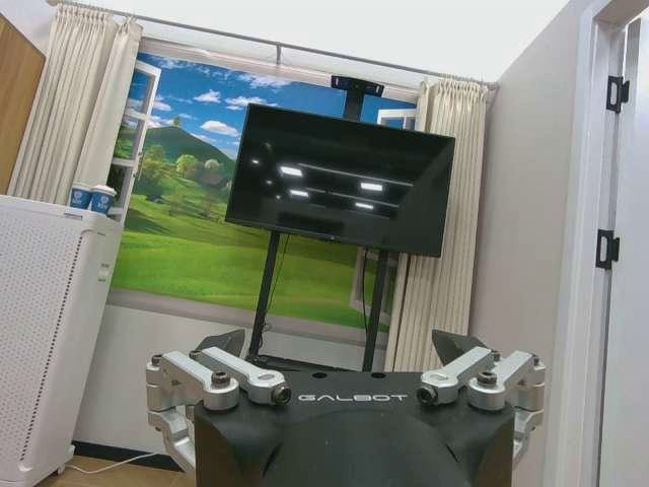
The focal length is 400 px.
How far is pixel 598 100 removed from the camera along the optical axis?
49.44 inches

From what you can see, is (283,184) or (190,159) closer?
(283,184)

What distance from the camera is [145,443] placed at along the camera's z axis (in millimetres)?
1826

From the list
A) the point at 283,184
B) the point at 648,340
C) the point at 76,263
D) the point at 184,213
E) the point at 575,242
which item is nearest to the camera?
the point at 648,340

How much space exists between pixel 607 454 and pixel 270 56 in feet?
6.983

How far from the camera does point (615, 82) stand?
4.132ft

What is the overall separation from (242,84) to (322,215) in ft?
2.907

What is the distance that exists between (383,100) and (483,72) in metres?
0.542

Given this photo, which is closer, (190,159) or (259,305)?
(259,305)

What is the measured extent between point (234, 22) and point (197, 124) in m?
0.535

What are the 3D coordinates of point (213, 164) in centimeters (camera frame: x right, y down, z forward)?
(-53.6, -40.9, 201.2)

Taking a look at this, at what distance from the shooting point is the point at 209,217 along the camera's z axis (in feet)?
6.484

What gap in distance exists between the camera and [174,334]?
189.5 centimetres

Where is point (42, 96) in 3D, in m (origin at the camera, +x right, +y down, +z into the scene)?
(-1.307, -0.701, 1.861)

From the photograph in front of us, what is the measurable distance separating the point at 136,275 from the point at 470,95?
6.184 feet

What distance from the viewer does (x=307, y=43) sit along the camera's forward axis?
6.725 feet

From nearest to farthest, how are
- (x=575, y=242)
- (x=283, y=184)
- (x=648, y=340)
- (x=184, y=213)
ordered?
(x=648, y=340) < (x=575, y=242) < (x=283, y=184) < (x=184, y=213)

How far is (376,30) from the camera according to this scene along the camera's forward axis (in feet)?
6.184

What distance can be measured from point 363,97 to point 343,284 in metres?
0.928

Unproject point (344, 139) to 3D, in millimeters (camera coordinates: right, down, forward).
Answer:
(114, -480, 1797)

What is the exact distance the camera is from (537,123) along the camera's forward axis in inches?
62.70

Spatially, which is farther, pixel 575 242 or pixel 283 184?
pixel 283 184

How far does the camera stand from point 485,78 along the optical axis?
6.927ft
